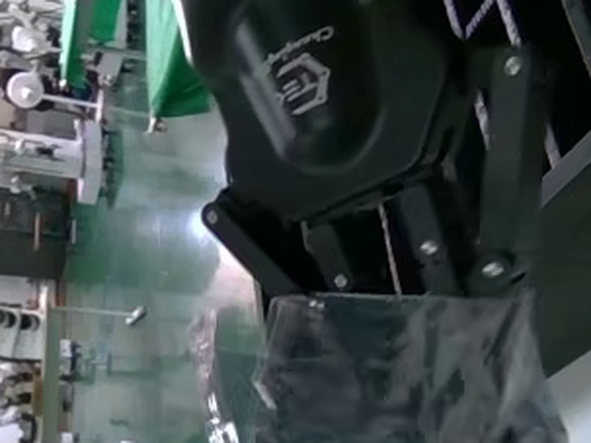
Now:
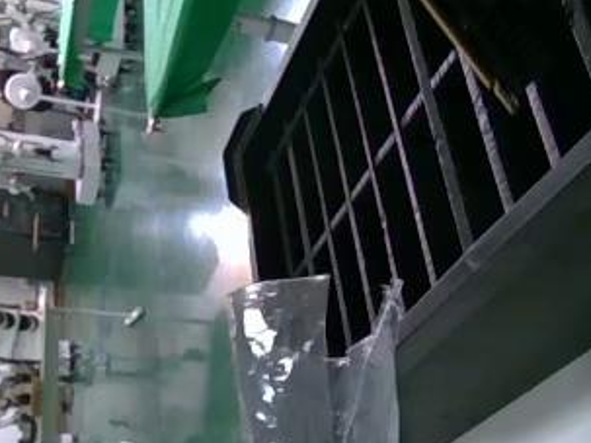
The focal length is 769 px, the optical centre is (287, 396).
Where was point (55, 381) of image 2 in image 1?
[56, 380]
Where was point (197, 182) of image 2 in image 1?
[199, 182]
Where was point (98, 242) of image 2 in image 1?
[99, 242]
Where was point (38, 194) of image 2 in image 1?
[39, 193]
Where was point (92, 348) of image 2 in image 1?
[93, 347]
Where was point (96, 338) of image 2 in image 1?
[97, 337]
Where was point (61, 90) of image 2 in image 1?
[63, 89]
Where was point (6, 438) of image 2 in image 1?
[7, 436]
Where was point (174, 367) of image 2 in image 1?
[175, 368]
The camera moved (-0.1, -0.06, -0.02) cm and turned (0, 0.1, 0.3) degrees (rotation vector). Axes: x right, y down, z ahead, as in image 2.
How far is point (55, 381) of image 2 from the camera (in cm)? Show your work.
Match in image 1: (56, 380)
Lens distortion: small
With the camera's turn undone = (56, 380) rotated by (0, -0.1, -0.3) degrees = (54, 381)
Disparity in x = 54 − 55 = -1 px, too small to triangulate
Depth ≈ 460.2 cm
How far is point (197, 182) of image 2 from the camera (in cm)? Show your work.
Match in image 1: (199, 182)
Lens distortion: small
With the camera's turn undone = (199, 182) rotated by (0, -0.1, -0.3) degrees = (197, 182)
Disparity in x = 197 − 197 = 0 px, too small to triangulate
Depth ≈ 436.1 cm
